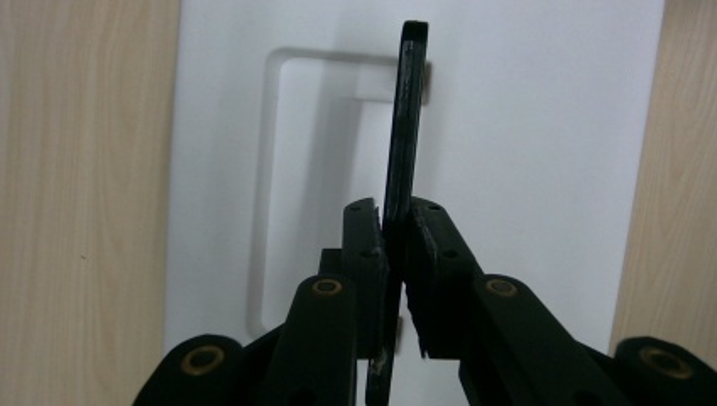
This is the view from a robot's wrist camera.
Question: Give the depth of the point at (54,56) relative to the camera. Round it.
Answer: 0.27 m

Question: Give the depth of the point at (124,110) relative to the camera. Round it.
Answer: 0.28 m

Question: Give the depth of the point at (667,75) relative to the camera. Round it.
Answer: 0.27 m

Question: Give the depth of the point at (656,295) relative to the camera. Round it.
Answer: 0.29 m

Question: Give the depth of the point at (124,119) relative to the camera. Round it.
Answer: 0.28 m

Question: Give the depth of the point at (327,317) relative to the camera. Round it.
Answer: 0.06 m

